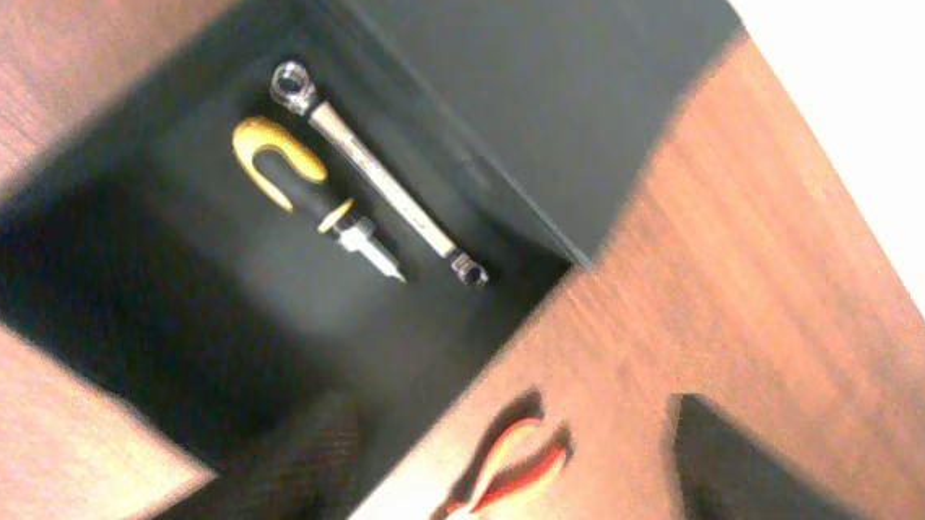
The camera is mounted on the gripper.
Prompt: Say left or right: where is the gripper relative to the orange-handled pliers located at (525, 480) in the picture? Return JSON.
Response: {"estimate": "left"}

Prompt: what's the camera-frame offset from the lid located at (558, 31) to the orange-handled pliers located at (525, 480) (left/right, up/down, forward/back)? Report lengths in cm. Count right and up and forward as positive. Return JSON.
Response: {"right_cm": -1.8, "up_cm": -28.4, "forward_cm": 3.2}

